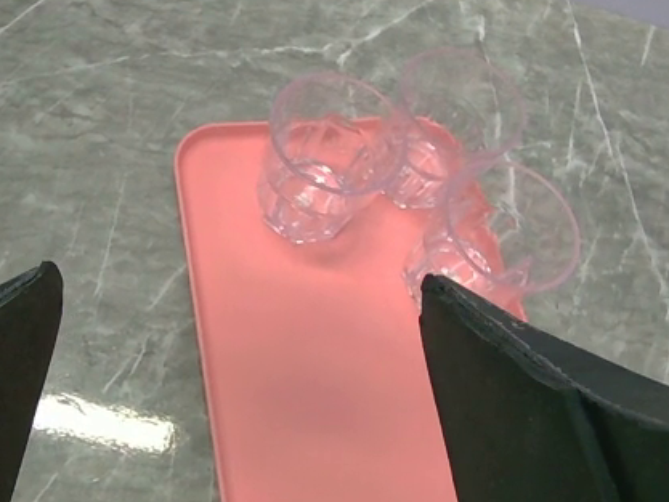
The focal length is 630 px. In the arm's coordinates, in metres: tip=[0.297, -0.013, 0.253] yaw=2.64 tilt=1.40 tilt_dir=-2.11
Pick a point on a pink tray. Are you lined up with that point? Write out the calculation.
Pink tray: pixel (332, 462)
Where the gripper would land if lowered straight down: (165, 447)
Error right in the image ~ 0.097 m
Error up in the image ~ -0.005 m
Image right, in the arm's axes = (cos(yaw), sin(yaw)) = (cos(2.64), sin(2.64)) = (-0.877, 0.481)
Image up, in the arm's axes = (-sin(yaw), cos(yaw)) = (-0.481, -0.877)
Move = error right * image right + error up * image up = 0.097 * (-0.877, 0.481) + (-0.005) * (-0.481, -0.877) = (-0.083, 0.051) m
Target = tip + move = (0.297, -0.013) + (-0.083, 0.051) = (0.214, 0.038) m
Distance to move = sqrt((-0.083)**2 + 0.051**2) = 0.097 m
Lined up (within 0.02 m)? 0.097 >= 0.02, so no
